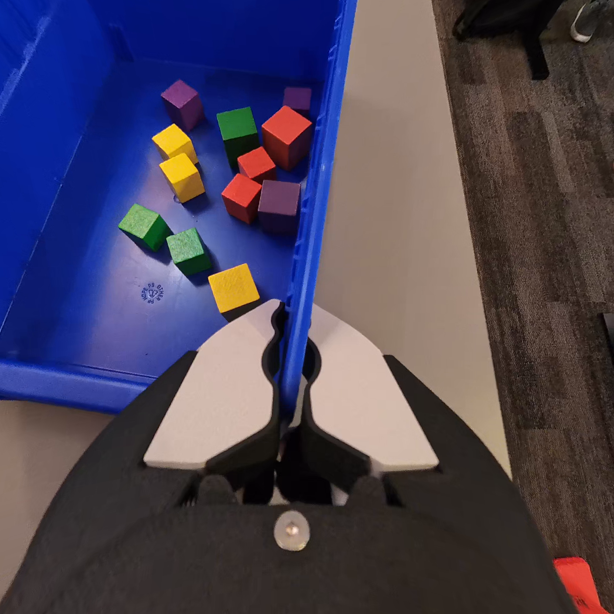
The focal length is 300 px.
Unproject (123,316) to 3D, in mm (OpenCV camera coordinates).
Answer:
(-122, 8, 191)

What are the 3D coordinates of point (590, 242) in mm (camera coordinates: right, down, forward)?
(1242, -274, 1392)

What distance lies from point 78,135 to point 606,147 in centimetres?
218.0

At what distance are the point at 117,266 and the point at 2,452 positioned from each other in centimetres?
13.2

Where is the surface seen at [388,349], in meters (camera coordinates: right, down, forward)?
(0.053, 0.029, 0.198)

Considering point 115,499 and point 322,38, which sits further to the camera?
point 322,38

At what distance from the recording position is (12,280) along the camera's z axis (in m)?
0.19

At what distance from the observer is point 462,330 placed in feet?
0.67

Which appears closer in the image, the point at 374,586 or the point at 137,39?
the point at 374,586

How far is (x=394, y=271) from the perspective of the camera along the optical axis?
0.708 ft

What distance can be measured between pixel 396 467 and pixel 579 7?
2889 mm

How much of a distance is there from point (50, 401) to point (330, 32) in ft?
0.95

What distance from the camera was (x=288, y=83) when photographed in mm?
256

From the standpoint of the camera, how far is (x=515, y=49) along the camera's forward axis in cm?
173.4

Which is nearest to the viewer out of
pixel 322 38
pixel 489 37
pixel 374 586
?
pixel 374 586

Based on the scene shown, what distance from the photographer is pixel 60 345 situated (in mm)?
183

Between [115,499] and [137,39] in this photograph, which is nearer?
[115,499]

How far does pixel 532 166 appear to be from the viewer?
1.50 m

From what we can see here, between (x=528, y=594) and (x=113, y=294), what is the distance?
22.9 cm

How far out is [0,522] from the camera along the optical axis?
155mm

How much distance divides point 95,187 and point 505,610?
288 mm

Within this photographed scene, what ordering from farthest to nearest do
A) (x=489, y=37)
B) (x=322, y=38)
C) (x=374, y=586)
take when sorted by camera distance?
(x=489, y=37), (x=322, y=38), (x=374, y=586)

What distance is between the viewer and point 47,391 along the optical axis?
121 mm
